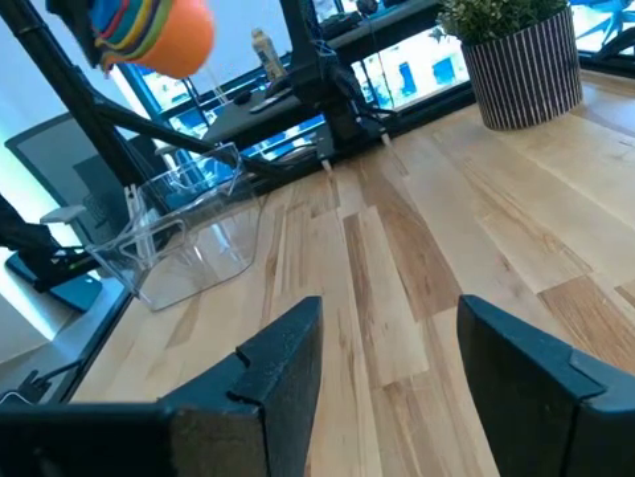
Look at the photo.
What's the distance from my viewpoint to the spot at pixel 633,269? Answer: roughly 27.2 cm
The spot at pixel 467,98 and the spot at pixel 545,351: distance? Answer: roughly 71.3 cm
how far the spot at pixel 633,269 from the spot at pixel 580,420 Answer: roughly 28.1 cm
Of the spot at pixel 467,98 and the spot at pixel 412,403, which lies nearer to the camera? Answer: the spot at pixel 412,403
